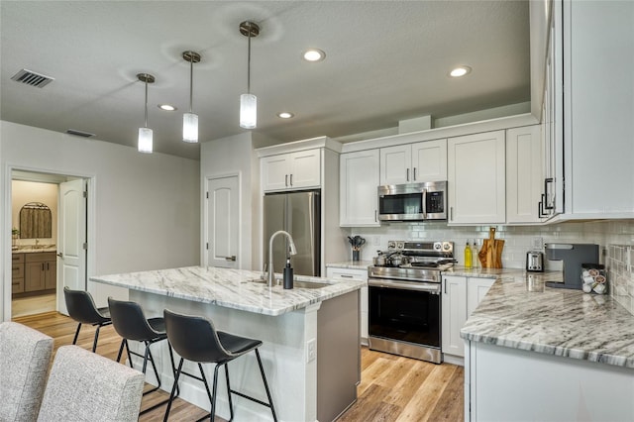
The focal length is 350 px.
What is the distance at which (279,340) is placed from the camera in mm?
2055

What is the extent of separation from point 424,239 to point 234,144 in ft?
8.92

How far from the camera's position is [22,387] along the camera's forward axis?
1.21 metres

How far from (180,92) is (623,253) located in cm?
339

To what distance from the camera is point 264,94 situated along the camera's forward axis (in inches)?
127

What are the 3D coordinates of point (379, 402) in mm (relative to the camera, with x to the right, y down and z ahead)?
(455, 1385, 2502)

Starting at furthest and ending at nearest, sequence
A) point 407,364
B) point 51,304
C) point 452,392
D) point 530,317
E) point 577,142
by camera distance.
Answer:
point 51,304 > point 407,364 > point 452,392 > point 530,317 > point 577,142

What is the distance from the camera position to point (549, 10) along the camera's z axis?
1.34 m

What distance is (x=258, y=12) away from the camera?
2004 millimetres

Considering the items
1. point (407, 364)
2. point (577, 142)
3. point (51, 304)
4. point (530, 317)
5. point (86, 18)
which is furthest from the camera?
point (51, 304)

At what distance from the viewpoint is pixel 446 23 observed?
2.11m

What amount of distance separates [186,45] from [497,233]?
3.29 m

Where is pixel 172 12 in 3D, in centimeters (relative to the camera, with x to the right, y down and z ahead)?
(-84, -116, 201)

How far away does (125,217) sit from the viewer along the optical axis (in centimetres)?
522

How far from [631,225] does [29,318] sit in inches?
259

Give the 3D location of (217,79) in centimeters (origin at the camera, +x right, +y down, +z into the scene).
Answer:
(-83, -110, 290)

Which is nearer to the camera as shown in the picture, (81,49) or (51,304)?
(81,49)

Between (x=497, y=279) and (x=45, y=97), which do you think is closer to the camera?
(x=497, y=279)

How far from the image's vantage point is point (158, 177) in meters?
5.68

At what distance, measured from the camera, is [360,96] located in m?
3.28

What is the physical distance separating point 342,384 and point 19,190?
7.35 metres

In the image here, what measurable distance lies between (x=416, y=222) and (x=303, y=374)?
8.03ft

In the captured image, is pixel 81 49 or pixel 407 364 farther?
pixel 407 364
